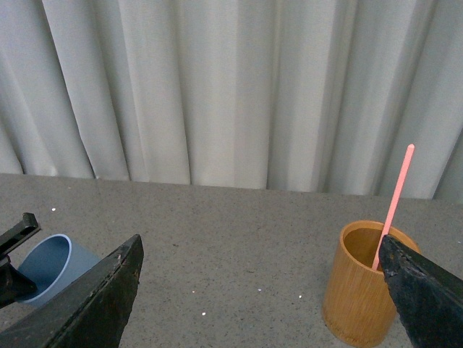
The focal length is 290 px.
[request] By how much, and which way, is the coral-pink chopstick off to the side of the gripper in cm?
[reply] 19.0 right
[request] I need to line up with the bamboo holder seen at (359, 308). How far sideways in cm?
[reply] 12.9 right
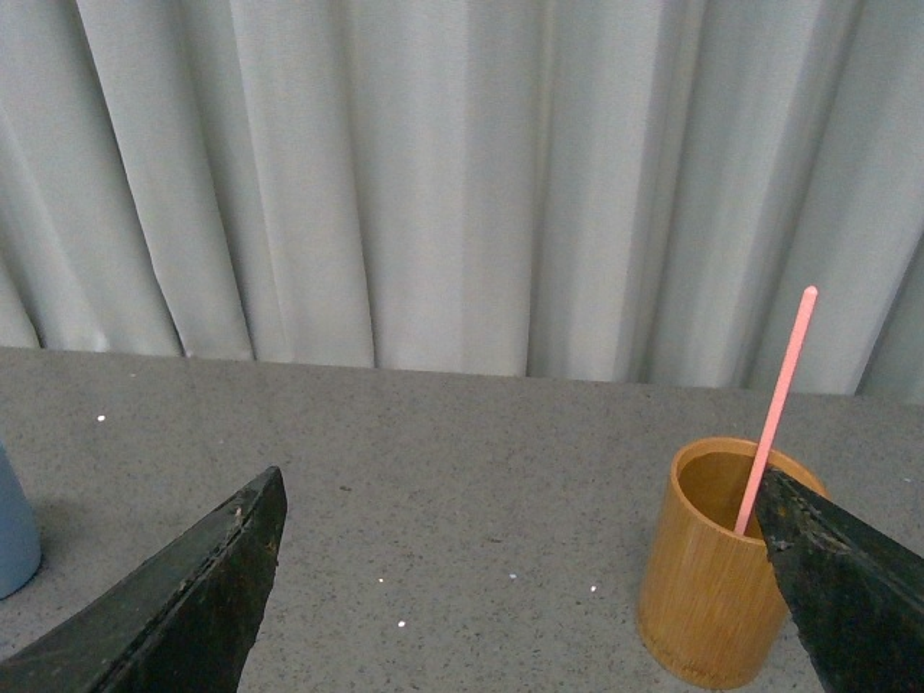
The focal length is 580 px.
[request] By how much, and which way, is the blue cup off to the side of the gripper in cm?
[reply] 31.7 left
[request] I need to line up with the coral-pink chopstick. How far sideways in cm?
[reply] 18.7 right
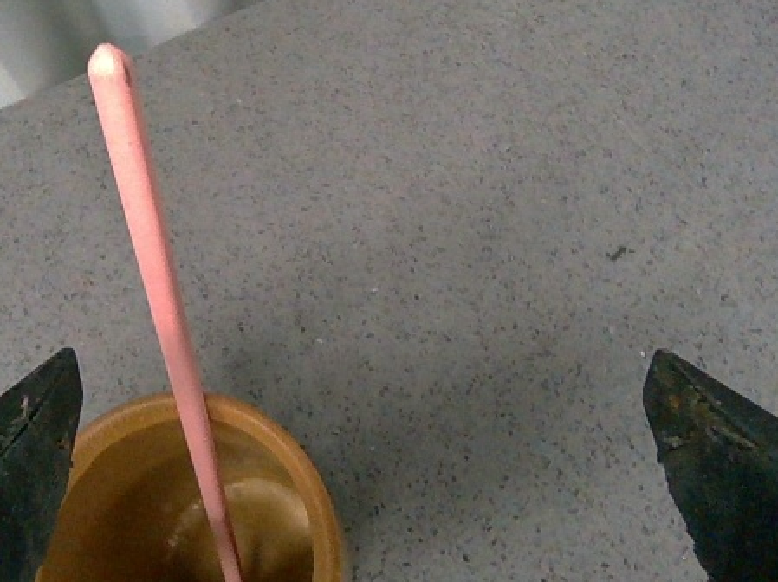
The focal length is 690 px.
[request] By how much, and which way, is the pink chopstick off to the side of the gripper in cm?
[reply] 4.1 left
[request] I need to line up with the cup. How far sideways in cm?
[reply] 5.4 left
